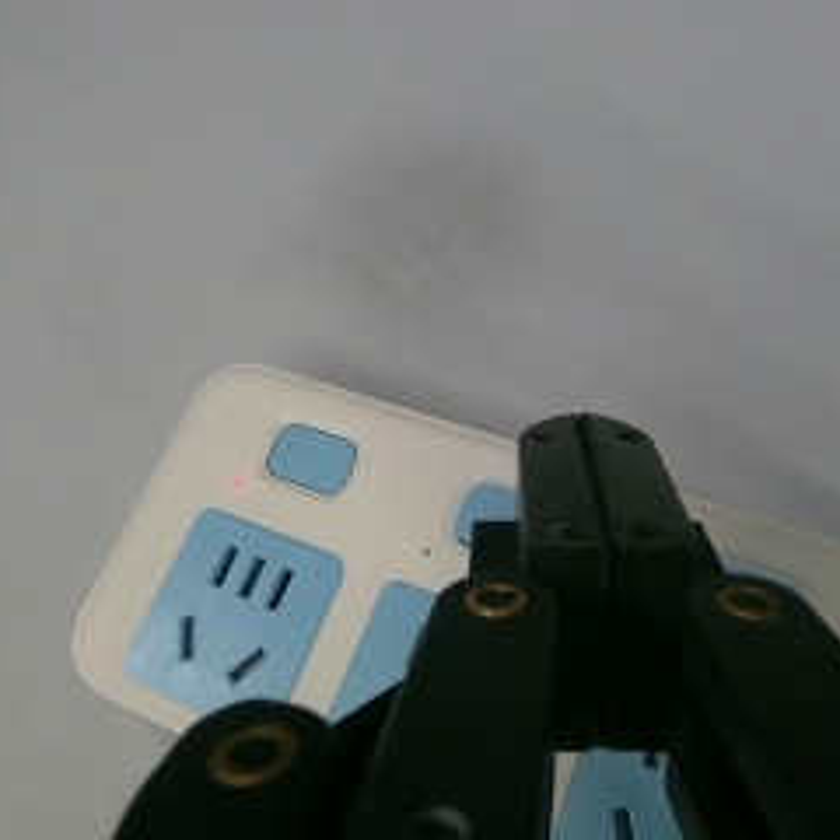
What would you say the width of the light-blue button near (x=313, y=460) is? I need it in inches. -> 0.4 inches
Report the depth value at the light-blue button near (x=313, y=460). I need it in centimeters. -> 14.8 centimeters
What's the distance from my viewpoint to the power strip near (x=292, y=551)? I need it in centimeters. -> 14.2 centimeters
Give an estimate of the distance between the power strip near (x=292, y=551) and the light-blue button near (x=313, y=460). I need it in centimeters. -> 1.8 centimeters
